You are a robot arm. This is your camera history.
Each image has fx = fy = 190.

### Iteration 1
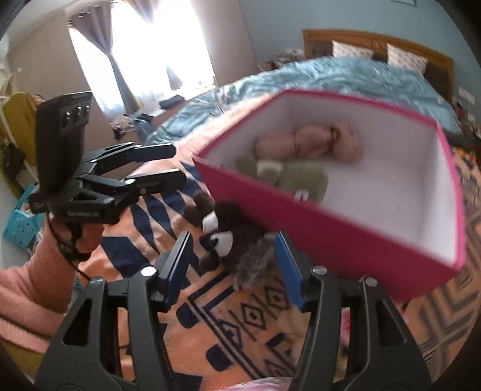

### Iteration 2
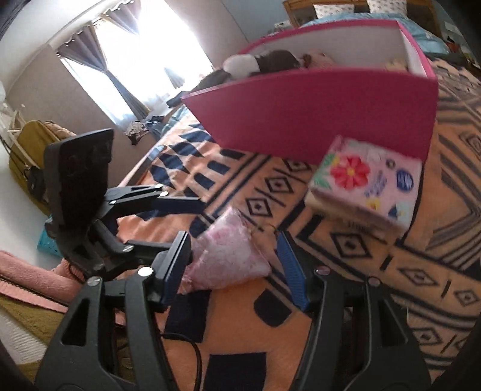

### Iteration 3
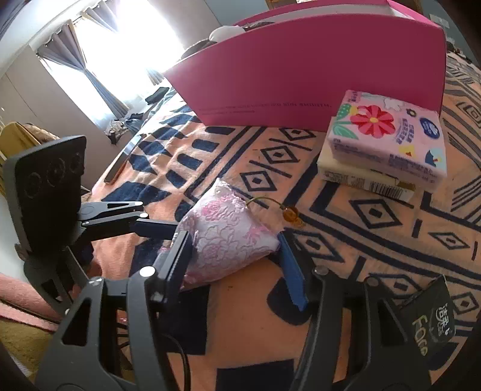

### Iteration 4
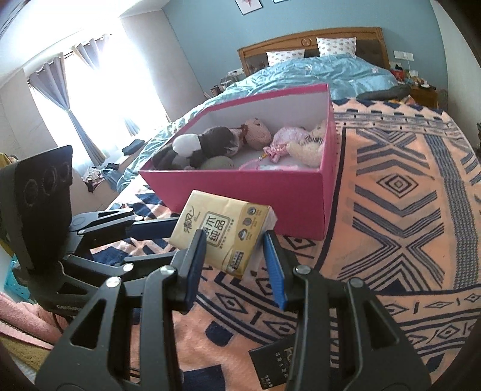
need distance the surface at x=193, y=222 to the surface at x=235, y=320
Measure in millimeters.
roughly 121 mm

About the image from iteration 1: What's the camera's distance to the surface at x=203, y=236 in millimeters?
roughly 247 mm

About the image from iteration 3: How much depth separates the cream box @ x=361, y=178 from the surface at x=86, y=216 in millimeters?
roughly 40 mm

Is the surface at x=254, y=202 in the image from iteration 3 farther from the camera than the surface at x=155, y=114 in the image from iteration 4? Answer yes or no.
no

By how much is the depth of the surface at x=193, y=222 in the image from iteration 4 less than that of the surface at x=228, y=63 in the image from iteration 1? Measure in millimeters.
1966 mm

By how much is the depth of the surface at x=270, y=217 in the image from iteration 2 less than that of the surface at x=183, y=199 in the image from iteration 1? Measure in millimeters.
138 mm

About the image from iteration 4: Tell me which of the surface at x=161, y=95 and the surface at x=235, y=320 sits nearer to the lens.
the surface at x=235, y=320

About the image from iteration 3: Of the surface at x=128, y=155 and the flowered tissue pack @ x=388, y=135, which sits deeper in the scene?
the surface at x=128, y=155

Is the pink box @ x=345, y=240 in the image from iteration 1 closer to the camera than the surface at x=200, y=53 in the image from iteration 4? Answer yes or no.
yes

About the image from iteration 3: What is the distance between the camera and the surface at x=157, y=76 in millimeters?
roughly 1961 mm

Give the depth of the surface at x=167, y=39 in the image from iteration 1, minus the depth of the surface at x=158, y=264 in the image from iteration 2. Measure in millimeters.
1545 mm

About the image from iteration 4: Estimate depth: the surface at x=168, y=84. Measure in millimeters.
roughly 2230 mm

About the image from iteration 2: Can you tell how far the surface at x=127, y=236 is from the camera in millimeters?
roughly 284 mm

